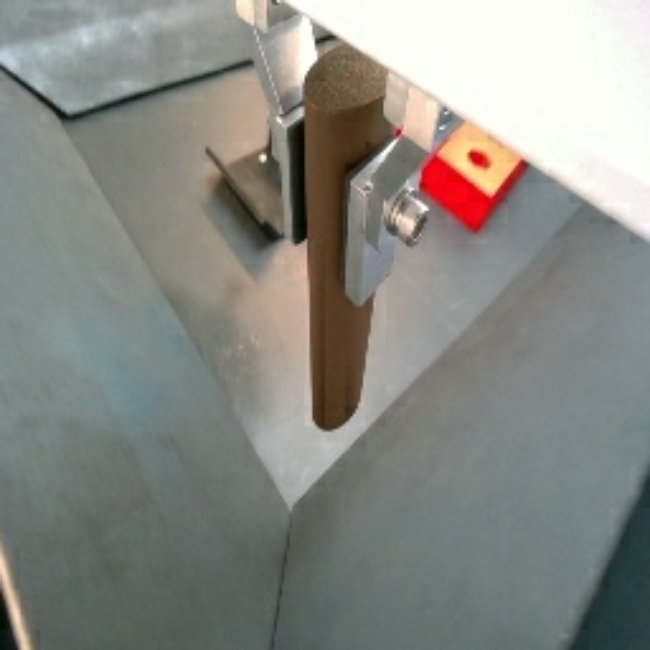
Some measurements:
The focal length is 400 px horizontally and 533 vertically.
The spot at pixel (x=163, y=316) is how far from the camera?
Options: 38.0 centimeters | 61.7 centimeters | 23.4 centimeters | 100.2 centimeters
38.0 centimeters
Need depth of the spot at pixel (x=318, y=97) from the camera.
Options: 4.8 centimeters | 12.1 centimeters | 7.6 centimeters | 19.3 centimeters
12.1 centimeters
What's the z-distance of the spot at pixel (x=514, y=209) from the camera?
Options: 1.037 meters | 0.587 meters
0.587 meters
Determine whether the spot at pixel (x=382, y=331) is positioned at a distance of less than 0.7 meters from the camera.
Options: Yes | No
Yes
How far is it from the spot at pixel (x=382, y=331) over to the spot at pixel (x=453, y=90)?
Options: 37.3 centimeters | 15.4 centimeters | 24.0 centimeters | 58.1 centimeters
37.3 centimeters
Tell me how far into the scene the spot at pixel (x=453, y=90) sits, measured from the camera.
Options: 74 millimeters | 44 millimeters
74 millimeters
